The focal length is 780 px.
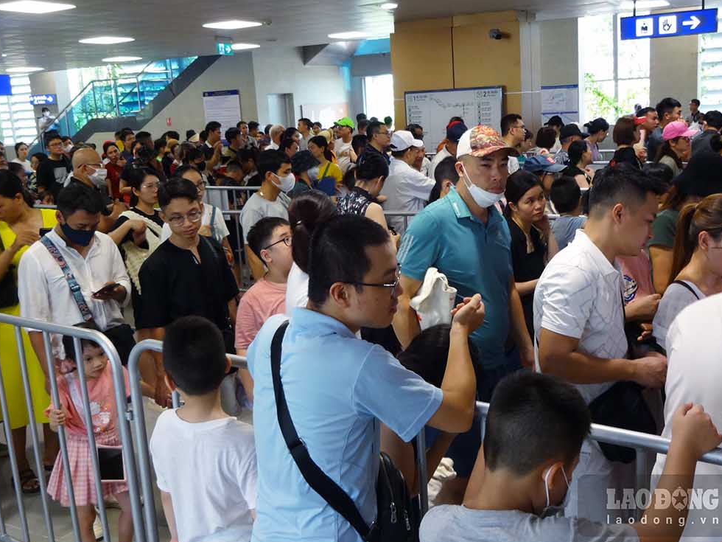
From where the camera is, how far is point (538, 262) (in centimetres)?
448

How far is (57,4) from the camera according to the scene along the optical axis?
11140 millimetres

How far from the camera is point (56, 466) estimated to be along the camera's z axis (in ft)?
12.6

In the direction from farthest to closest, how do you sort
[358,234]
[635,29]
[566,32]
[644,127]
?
[566,32]
[635,29]
[644,127]
[358,234]

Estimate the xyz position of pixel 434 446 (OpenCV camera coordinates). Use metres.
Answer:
(0.24, 0.56, 2.50)

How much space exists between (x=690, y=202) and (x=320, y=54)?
24.3 m

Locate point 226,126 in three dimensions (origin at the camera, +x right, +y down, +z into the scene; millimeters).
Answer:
(-3961, -4270, 23621)

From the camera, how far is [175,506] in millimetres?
2552

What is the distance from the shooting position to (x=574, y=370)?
8.55ft

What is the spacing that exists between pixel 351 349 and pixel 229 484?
876mm

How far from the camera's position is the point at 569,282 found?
2.62 meters

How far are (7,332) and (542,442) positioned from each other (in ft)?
12.9

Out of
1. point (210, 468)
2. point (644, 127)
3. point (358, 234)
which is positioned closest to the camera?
point (358, 234)

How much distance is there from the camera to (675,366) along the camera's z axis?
2223 millimetres

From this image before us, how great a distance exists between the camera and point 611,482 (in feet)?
8.56

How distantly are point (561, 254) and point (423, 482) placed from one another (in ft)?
3.11

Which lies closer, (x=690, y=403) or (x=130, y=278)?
(x=690, y=403)

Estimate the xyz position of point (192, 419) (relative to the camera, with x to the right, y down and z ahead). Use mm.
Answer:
(-540, 477, 2553)

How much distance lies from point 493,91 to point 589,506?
477 inches

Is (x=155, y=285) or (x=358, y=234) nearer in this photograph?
(x=358, y=234)

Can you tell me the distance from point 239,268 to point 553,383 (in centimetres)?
724

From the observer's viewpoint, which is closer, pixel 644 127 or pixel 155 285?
pixel 155 285

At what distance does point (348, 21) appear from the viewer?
14744 millimetres
